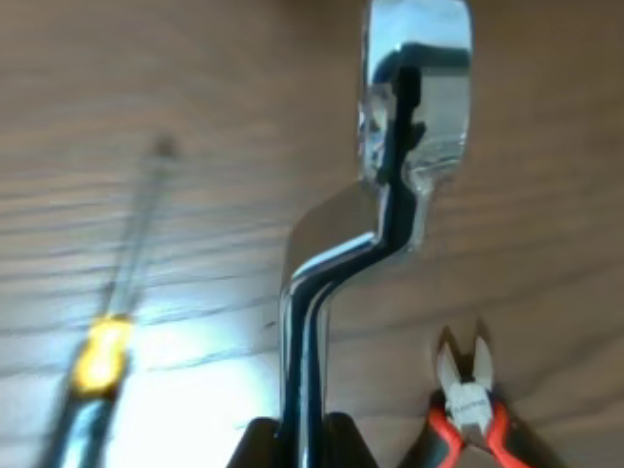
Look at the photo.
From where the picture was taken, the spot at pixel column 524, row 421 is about 0.212 m away.
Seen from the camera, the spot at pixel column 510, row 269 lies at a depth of 0.196 m.
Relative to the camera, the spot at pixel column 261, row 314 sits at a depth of 0.193 m.
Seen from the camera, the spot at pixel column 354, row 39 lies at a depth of 0.172 m.
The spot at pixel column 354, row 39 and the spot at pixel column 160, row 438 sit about 0.140 m from each other.
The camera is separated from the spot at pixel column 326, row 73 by 0.174 m.
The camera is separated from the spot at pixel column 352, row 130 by 0.179 m.
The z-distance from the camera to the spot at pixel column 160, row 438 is 0.202 m.
